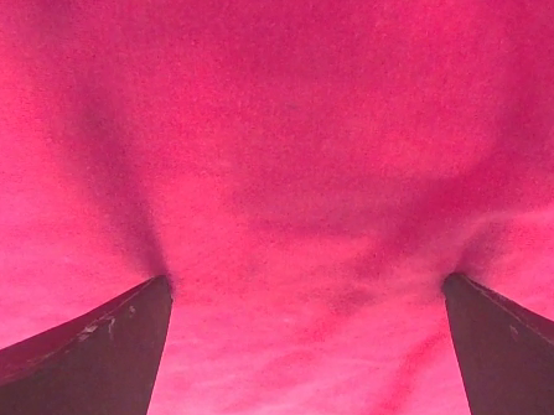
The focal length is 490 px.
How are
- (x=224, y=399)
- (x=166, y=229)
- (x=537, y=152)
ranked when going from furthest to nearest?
(x=224, y=399) → (x=166, y=229) → (x=537, y=152)

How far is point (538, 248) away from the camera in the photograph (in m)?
0.13

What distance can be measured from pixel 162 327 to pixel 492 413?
9.2 centimetres

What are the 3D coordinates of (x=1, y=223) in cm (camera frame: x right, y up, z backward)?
(-7.8, -0.5, -14.1)

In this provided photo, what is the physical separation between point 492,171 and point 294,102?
5.2cm

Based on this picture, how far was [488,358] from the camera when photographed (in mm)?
110

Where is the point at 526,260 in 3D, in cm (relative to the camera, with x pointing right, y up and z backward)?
(7.2, -1.5, -13.4)

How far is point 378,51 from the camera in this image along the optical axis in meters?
0.10

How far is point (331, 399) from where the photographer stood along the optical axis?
0.606 ft

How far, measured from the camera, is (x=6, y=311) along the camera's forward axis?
0.545 ft

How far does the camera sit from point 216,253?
142 millimetres

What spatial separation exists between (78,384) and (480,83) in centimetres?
10.3

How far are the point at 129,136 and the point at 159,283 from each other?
44mm

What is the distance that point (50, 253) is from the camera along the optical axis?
0.484 ft

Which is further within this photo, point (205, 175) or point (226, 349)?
point (226, 349)

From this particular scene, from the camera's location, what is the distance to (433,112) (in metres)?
0.11

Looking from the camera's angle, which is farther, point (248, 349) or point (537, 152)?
point (248, 349)

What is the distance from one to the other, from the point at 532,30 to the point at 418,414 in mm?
149

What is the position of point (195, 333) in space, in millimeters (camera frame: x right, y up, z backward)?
(-28, -43, -166)

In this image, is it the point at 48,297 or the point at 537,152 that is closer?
the point at 537,152

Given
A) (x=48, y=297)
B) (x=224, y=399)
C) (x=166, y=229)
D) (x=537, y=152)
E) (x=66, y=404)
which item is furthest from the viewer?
(x=224, y=399)

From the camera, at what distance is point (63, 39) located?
10.7 cm
